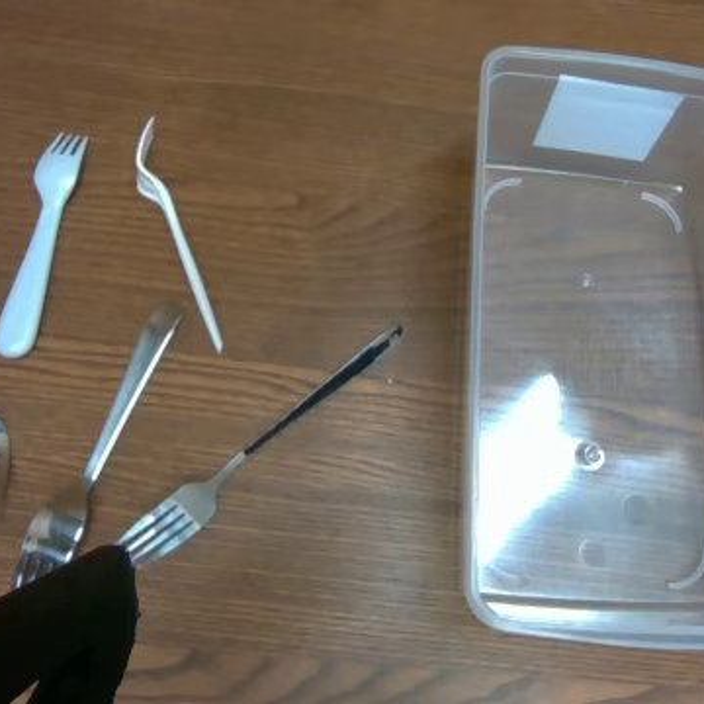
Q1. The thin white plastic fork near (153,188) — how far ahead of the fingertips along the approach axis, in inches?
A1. I'd say 13.7 in.

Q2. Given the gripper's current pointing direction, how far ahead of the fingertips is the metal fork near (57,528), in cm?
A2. Around 19.0 cm to go.

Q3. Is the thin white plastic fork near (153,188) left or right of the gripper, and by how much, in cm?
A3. 19.3 cm to the left or so.

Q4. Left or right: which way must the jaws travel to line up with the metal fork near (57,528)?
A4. Going by the photo, left.

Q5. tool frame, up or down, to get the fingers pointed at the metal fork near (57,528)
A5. Move down.

